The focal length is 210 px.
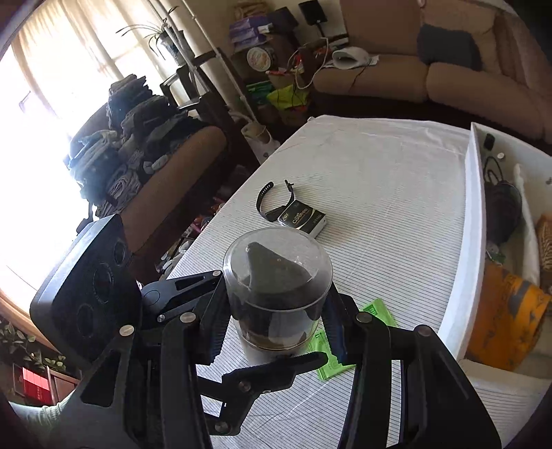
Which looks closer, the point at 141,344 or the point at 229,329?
the point at 141,344

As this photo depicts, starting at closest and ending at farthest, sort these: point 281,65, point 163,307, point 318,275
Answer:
1. point 318,275
2. point 163,307
3. point 281,65

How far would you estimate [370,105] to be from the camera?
34.07 inches

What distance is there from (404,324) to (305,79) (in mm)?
1284

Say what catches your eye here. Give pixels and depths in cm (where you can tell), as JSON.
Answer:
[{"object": "white storage box", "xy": [473, 221]}, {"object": "clear cap", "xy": [278, 273]}, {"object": "small black-and-white box", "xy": [304, 218], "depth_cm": 36.2}, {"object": "black wristband", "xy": [273, 200], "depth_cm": 46.1}]

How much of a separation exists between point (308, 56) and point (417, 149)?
0.923 metres

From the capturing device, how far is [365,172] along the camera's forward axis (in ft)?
1.323

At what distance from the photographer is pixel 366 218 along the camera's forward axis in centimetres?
34.2

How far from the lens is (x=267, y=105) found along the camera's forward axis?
1432mm

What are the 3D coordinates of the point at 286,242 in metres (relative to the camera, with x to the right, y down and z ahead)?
(0.006, 0.010, 0.108)

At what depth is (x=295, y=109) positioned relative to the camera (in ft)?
4.281

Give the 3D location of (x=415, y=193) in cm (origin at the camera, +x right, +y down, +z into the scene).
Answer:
(25.9, -5.3, 32.5)

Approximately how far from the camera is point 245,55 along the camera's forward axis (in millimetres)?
1395

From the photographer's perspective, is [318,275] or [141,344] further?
[318,275]

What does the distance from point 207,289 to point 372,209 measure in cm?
30.3

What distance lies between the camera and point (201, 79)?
88.4 cm

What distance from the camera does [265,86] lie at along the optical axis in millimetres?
1421

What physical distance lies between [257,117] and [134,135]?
817mm
